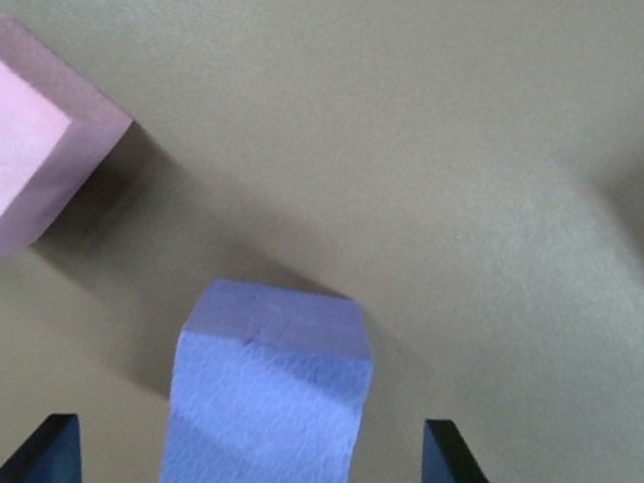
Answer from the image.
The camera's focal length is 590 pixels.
Measured in 3D, the distance from the surface at (258, 0) to the surface at (14, 337) is 16.7 cm.
The camera is separated from the surface at (522, 215) by 23.0 cm.
The estimated depth of the surface at (339, 157) from the camera is 22.4 cm.
Relative to the camera, the surface at (640, 98) sits at a depth of 22.3 cm.
The estimated depth of the surface at (605, 258) from the camera is 23.5 cm.
